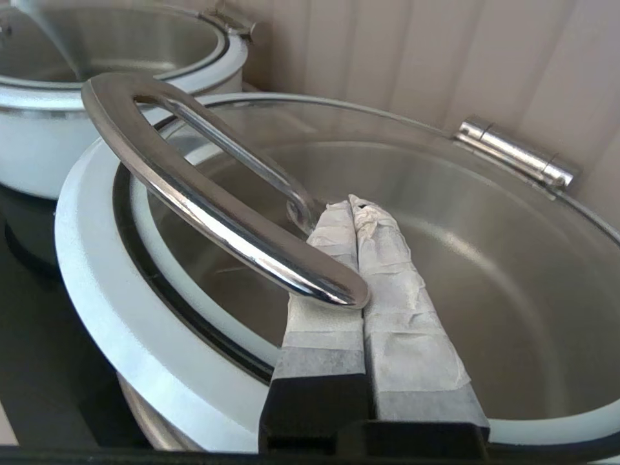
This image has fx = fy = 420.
Q: Quick one: point (533, 115) nearer the lens than point (185, 51)?
A: yes
Q: Can you tell if point (569, 52) is closer to the camera than point (290, 81)?
A: yes
Q: Can you tell how far point (23, 259) is from the camera? Use a full sentence.
A: Point (23, 259) appears at a camera distance of 37.5 cm.
Q: Between point (511, 170) and point (431, 77), which is at greater depth? Use a full sentence.
A: Of the pair point (511, 170) and point (431, 77), the one farther out is point (431, 77).
